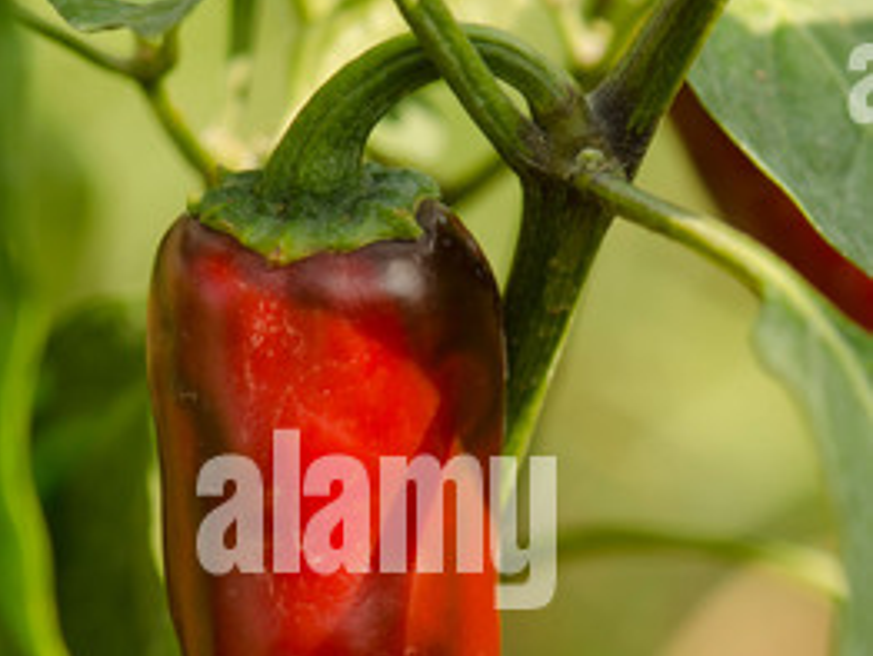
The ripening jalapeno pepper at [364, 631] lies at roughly 0.292 m from the camera.
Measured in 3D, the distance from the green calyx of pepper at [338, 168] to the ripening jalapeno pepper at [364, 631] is 0.036 m.
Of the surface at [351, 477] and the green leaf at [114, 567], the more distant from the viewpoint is the green leaf at [114, 567].
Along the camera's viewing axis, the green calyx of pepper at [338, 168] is 0.292 m out.
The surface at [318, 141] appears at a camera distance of 0.292 m.
